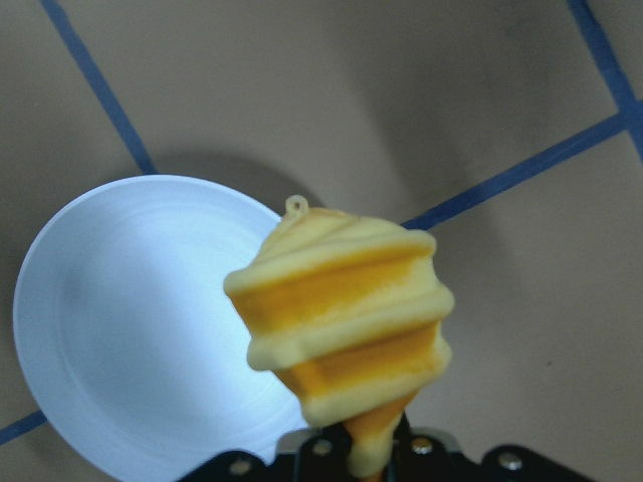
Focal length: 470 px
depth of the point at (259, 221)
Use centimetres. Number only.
25.7
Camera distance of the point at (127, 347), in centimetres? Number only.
29.6
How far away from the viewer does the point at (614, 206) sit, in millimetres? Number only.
251
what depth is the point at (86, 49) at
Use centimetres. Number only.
26.3
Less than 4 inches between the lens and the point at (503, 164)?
No
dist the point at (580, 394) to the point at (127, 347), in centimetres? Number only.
27.8
